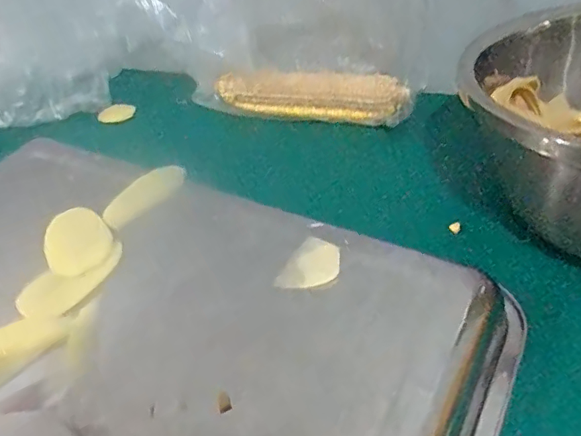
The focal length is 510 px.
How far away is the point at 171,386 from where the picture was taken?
0.29 meters

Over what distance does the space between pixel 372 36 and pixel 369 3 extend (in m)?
0.04

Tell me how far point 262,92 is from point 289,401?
381mm

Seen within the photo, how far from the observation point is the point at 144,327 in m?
0.32

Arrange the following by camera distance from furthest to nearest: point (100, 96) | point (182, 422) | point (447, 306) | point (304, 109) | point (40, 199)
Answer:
point (100, 96) > point (304, 109) > point (40, 199) > point (447, 306) > point (182, 422)

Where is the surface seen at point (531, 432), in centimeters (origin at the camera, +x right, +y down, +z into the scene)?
(13.8, 12.3, 29.5)

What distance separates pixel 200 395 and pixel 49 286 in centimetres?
14.5

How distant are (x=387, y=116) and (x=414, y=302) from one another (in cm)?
27.6

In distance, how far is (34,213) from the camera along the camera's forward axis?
446mm

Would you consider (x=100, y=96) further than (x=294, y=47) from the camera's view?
Yes

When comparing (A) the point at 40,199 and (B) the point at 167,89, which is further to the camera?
(B) the point at 167,89

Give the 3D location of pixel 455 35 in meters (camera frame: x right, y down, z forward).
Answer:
(0.177, -0.195, 0.550)

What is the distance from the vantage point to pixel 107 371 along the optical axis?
29.7cm

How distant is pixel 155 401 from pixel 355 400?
11.0cm

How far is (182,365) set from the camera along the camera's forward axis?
30.0 centimetres

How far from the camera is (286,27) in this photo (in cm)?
56.9

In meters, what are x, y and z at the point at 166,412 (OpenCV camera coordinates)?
(-0.067, 0.105, 0.280)

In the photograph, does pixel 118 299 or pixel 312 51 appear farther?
pixel 312 51

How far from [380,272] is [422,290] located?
2.9cm

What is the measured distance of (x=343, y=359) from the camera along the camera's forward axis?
0.949 feet

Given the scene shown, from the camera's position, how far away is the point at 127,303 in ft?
1.10

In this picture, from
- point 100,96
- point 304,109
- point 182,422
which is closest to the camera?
point 182,422

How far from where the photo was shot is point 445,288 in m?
0.32
